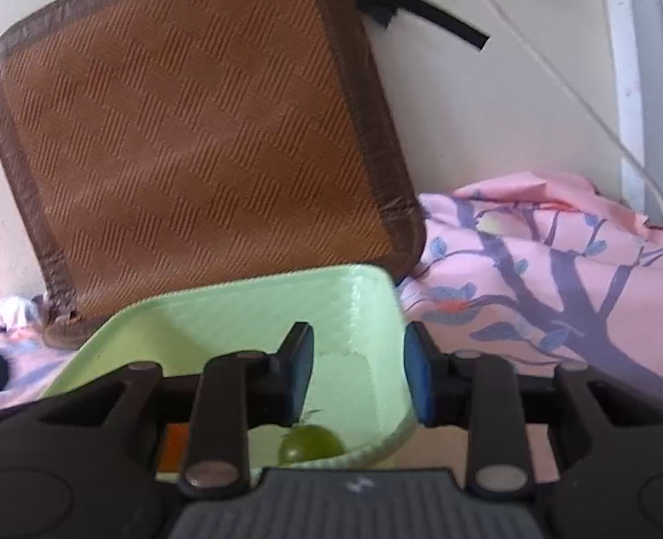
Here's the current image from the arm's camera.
For the point at 187,165 and the point at 512,514, whose distance to the camera is larger? Tell me briefly. Probably the point at 187,165.
Of the point at 127,389 and the point at 642,385, which has the smaller depth? Tell me briefly. The point at 127,389, it seems.
Which is the more distant of the point at 243,320 and the point at 557,43? Tell me briefly. The point at 557,43 sits farther back.
Distance of the point at 4,208 from camera < 30 in? Yes or no? yes
The point at 557,43 and the point at 187,165: distance, in inches? Tell me briefly. Approximately 15.0 in.
